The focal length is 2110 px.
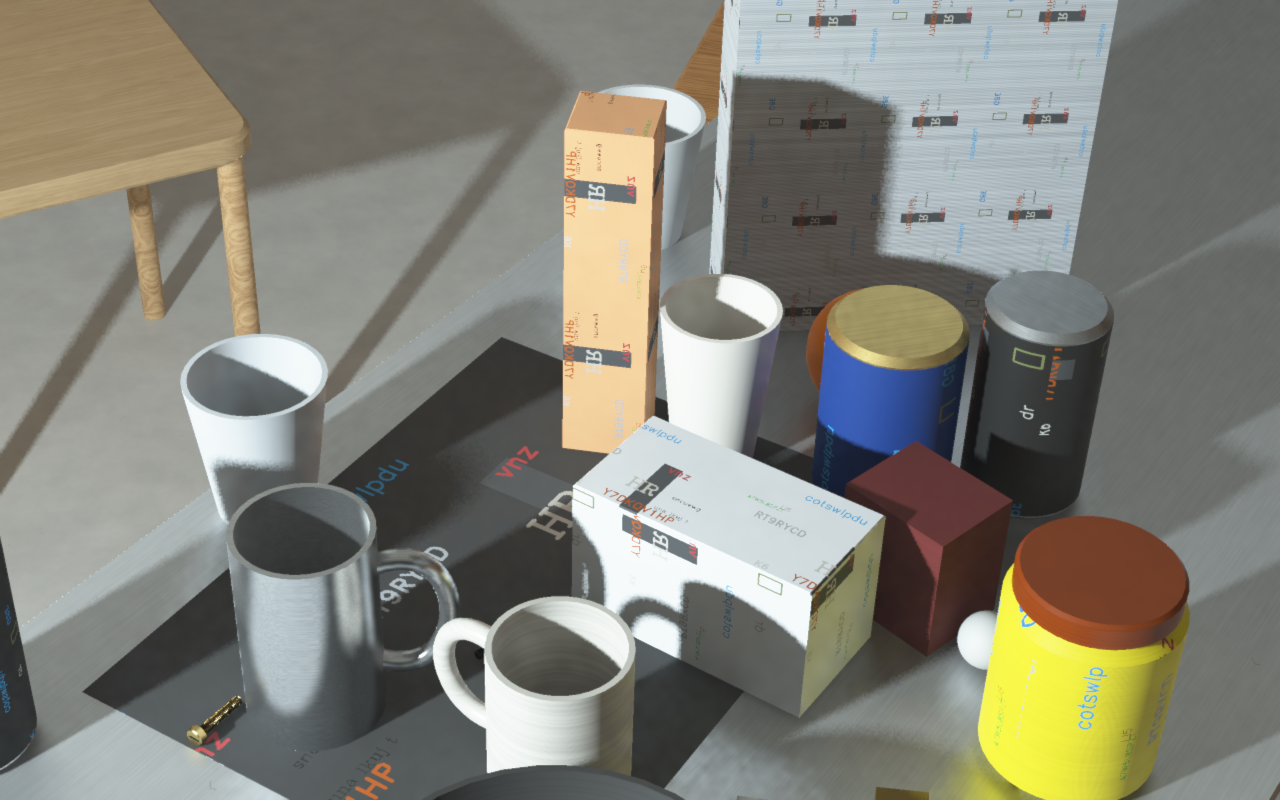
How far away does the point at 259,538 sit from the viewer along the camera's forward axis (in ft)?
3.211

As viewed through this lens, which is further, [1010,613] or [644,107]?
[644,107]

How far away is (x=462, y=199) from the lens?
2931mm

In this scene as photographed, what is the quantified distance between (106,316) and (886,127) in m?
1.699

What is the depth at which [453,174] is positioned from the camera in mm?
2984

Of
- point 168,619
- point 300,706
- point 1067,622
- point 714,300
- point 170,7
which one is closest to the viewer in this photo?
point 1067,622

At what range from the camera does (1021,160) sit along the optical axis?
121.5 cm

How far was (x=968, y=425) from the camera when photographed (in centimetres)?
113.6

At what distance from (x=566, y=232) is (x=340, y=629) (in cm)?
25.5

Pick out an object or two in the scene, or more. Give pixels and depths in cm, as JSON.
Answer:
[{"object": "can", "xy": [1037, 389], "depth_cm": 108.2}, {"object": "mug", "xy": [550, 665], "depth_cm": 97.1}]

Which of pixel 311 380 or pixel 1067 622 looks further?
pixel 311 380

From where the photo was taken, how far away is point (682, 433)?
3.474 feet

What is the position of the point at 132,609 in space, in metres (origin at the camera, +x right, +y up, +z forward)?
(-0.255, -0.105, 1.063)

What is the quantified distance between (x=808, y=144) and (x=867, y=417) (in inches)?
7.44

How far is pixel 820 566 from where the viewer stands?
98.1cm

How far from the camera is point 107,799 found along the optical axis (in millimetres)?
961

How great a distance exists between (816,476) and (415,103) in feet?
6.903

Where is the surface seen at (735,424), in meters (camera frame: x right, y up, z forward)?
(0.051, -0.013, 1.135)
